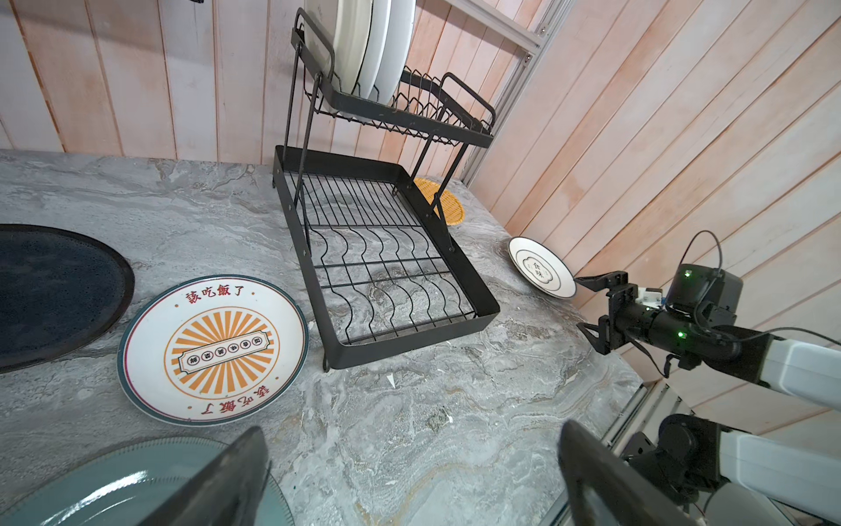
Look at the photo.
Using the dish rack at (398,293) as the anchor, say whether the black plate at (65,278) is right or left of it in the image.
=> left
Does a forward move of 720 mm take the gripper's fingertips past the dish rack at (398,293)?
=> yes
Hey, can you tell me whether the black plate at (65,278) is closer to the camera or farther from it than the dish rack at (398,293)?
=> closer
